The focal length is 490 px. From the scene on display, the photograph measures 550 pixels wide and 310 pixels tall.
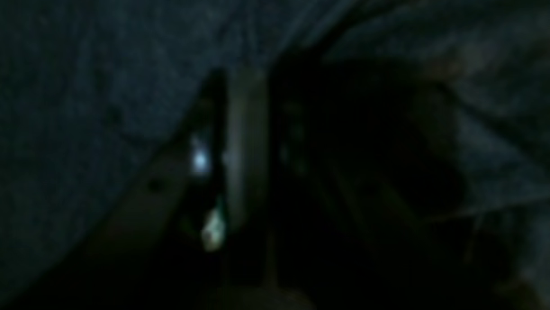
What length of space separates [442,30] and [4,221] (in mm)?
144

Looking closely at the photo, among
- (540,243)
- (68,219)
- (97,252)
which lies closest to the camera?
(97,252)

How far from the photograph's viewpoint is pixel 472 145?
0.358 ft

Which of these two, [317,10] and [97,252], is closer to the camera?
[97,252]

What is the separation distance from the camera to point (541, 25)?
0.327 feet

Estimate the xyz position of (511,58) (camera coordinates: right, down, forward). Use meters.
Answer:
(0.049, -0.020, 0.104)

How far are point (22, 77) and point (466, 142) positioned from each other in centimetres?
12.5

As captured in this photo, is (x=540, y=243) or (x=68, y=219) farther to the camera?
(x=68, y=219)

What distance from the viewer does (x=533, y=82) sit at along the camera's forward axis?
10.3 centimetres

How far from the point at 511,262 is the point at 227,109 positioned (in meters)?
0.072

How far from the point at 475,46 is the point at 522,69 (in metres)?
0.011

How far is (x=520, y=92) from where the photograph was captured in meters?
0.104

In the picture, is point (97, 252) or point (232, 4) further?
point (232, 4)

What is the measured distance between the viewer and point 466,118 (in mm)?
109

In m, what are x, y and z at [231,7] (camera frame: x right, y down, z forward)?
(-0.011, -0.037, 0.123)

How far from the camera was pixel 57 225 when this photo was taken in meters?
0.153

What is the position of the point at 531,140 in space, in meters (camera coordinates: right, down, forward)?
(0.054, -0.003, 0.106)

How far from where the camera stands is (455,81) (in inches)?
4.25

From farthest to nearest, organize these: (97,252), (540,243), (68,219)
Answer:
(68,219) > (540,243) > (97,252)

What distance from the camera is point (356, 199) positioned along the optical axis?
0.260 ft

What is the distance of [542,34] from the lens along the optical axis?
0.325ft

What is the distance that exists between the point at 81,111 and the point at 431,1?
0.100 meters

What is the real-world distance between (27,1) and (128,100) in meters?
0.041
